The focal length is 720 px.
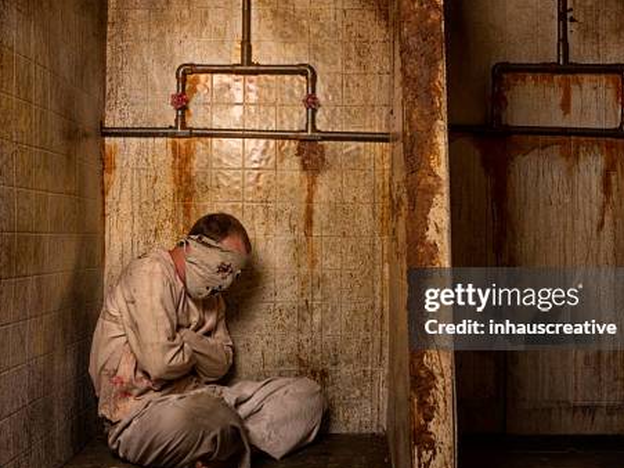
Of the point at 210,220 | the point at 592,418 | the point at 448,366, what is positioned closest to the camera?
the point at 448,366

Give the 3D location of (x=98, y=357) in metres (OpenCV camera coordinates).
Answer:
(-0.85, 0.50, 2.93)

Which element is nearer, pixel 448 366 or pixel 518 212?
pixel 448 366

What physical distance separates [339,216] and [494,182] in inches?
29.9

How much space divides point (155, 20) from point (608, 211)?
7.75ft

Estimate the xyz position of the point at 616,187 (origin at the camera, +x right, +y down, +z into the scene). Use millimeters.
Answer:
(1475, -224, 3451)

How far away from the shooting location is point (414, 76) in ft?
7.60

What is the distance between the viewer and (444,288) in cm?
227

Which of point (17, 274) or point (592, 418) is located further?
point (592, 418)

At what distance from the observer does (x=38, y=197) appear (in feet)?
8.67

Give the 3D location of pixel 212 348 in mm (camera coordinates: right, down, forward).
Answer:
(-413, 474, 3025)

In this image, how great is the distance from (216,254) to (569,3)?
6.91 feet

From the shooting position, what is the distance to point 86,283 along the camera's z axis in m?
3.17

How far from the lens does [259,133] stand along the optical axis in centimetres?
342

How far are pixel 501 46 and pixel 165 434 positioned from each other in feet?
7.60

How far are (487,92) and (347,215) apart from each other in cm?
89

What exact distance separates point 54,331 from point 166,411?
1.76ft

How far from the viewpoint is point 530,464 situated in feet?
9.57

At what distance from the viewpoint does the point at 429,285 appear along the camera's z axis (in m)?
2.29

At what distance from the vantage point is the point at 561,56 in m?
3.43

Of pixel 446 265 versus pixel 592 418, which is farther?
pixel 592 418

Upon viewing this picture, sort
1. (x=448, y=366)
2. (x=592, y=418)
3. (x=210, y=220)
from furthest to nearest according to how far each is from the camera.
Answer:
(x=592, y=418)
(x=210, y=220)
(x=448, y=366)

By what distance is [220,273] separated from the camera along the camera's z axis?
290cm
